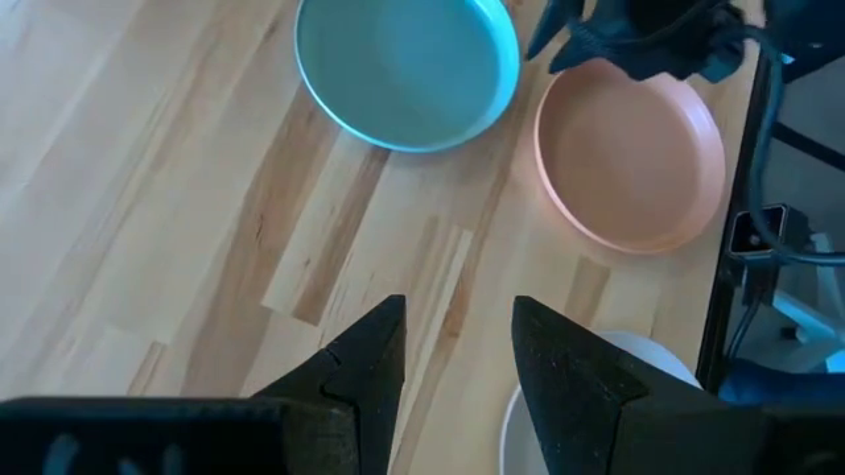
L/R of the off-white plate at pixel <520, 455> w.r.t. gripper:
right
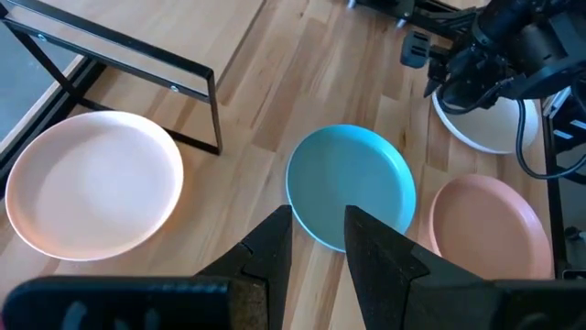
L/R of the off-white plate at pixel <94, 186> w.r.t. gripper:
left
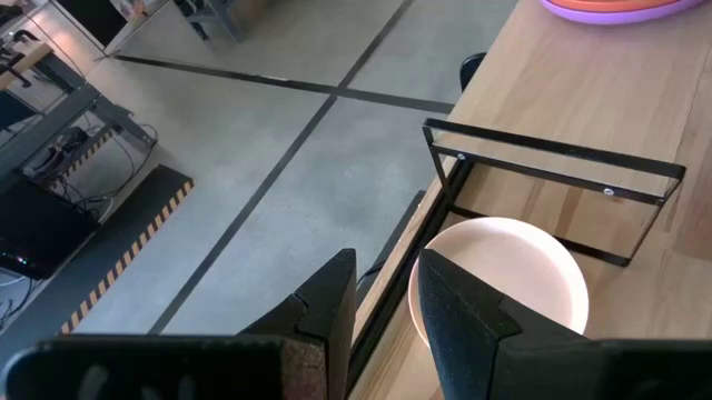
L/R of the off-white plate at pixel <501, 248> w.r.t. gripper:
right
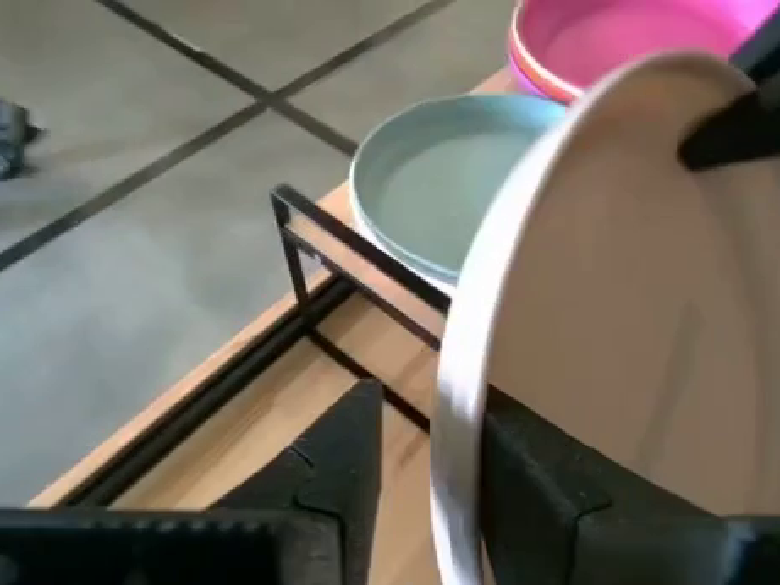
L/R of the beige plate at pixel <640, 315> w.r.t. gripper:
right
